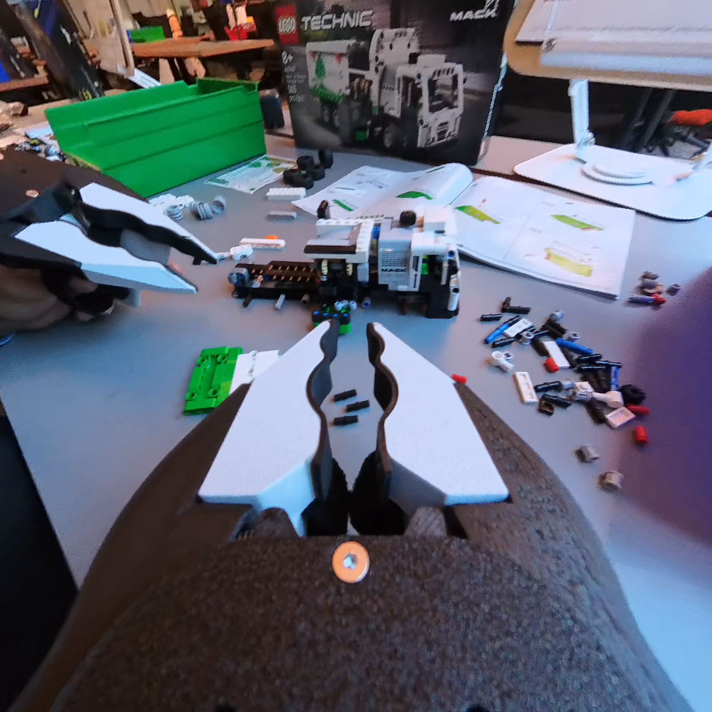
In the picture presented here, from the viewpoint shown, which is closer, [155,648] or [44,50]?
[155,648]

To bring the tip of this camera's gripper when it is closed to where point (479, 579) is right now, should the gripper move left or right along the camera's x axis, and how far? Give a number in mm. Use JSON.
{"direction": "right", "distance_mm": 20}

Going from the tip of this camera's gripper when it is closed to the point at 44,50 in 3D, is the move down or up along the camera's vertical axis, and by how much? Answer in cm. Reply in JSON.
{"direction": "up", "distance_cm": 100.4}

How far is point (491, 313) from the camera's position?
25.5cm

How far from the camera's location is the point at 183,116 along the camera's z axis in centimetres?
45.5

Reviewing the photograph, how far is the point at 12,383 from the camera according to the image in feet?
0.793

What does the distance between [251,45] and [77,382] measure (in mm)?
3649

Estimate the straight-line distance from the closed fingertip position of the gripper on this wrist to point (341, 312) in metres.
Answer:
0.105

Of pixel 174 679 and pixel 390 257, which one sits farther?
pixel 390 257

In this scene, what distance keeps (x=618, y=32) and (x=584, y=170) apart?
146mm

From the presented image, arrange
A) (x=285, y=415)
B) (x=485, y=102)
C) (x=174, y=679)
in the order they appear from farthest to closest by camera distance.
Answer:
1. (x=485, y=102)
2. (x=285, y=415)
3. (x=174, y=679)

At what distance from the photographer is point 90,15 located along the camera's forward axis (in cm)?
90.6

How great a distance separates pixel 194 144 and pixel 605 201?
602 millimetres

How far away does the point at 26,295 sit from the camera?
9.17 inches

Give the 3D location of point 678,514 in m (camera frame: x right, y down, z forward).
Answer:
(0.163, 0.080, 0.151)

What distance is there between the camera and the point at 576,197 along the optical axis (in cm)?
37.7

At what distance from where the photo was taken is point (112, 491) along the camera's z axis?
179 mm

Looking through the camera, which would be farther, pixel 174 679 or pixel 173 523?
pixel 173 523

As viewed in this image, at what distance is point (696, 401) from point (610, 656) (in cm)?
23.6

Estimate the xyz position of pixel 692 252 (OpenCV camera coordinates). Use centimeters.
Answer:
(32.5, -10.0, 28.8)

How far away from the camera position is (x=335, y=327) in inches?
5.18

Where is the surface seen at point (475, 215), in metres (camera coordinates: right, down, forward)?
(0.136, -0.160, 0.340)

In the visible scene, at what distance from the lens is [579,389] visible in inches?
7.78

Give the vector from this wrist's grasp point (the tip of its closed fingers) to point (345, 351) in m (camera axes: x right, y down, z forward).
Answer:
(-0.007, 0.012, 0.087)

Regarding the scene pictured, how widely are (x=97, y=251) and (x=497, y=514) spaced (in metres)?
0.262

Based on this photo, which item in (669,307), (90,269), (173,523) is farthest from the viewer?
(669,307)

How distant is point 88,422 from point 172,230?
0.152m
